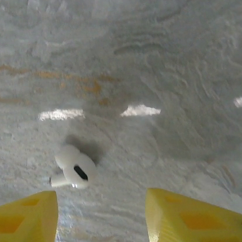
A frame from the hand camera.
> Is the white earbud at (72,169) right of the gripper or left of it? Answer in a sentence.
I'd say left.
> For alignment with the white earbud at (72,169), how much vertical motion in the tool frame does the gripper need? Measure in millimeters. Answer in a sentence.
Jog 2 millimetres up.
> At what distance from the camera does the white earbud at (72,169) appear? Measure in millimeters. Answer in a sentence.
It's about 108 millimetres away.
